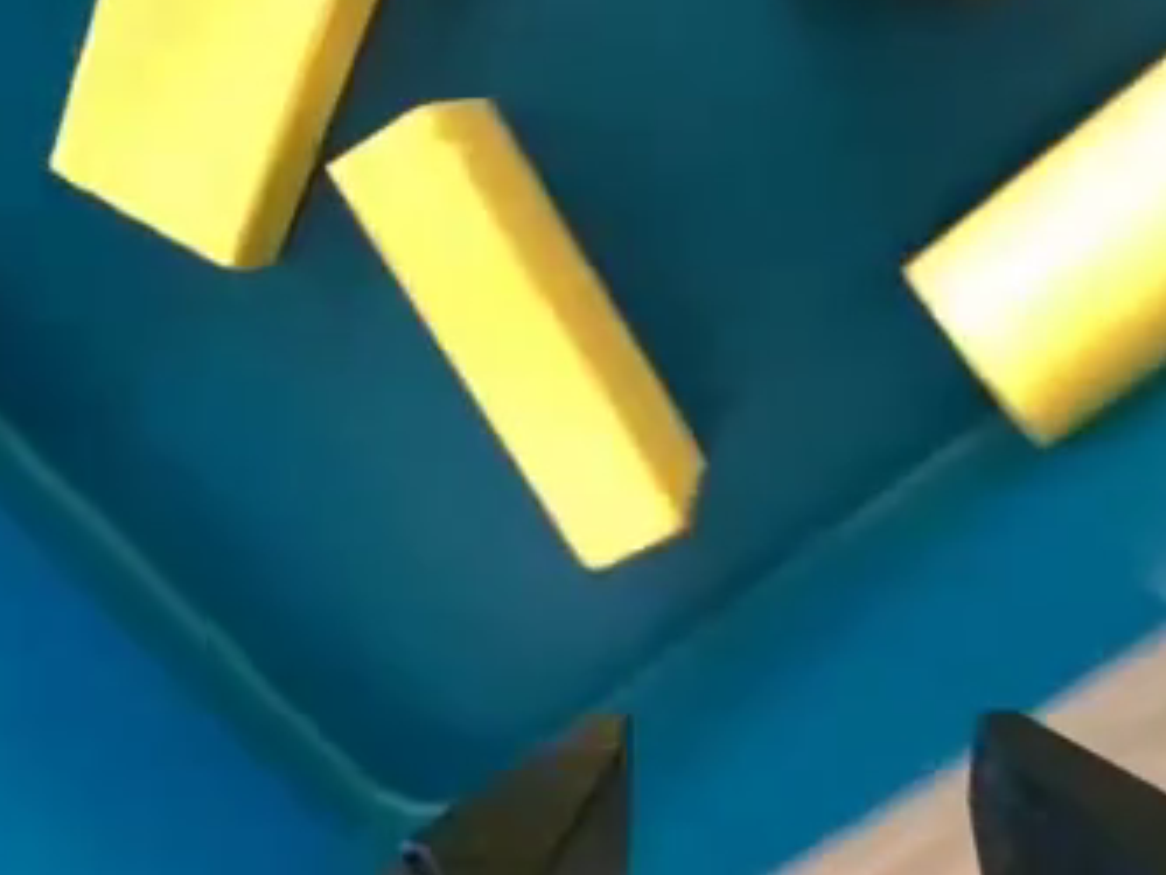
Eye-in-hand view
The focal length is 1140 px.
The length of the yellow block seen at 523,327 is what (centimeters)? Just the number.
5.9
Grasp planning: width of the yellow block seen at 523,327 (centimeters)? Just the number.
2.3
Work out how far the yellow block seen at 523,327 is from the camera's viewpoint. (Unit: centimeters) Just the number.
13.9
